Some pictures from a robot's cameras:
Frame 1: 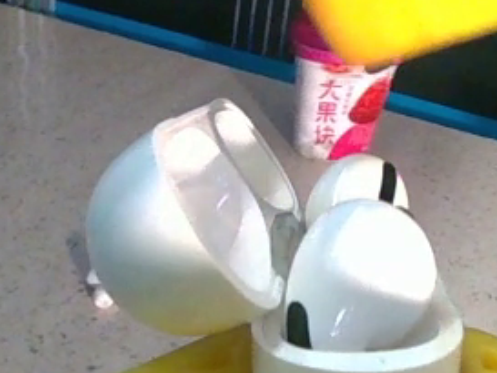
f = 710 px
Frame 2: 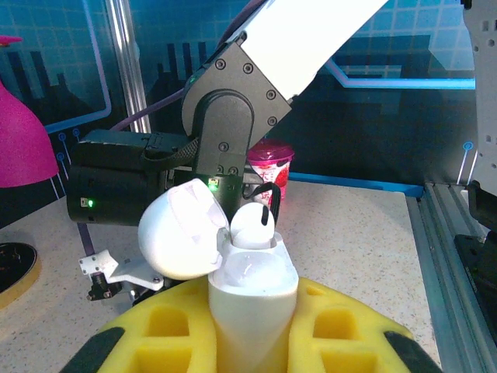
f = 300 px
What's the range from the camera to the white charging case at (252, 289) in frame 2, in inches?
I'd estimate 2.5in.
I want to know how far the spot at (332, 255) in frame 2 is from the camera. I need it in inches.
I'd say 17.5in.
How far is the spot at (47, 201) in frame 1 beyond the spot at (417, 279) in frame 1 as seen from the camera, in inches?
About 16.5in.
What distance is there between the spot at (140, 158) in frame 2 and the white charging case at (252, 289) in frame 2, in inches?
roughly 6.6in
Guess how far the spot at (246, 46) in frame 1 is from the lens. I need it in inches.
Roughly 30.5in.
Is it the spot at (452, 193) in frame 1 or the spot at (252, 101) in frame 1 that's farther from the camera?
The spot at (252, 101) in frame 1 lies farther out.
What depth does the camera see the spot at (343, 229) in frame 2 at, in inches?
Around 19.9in.
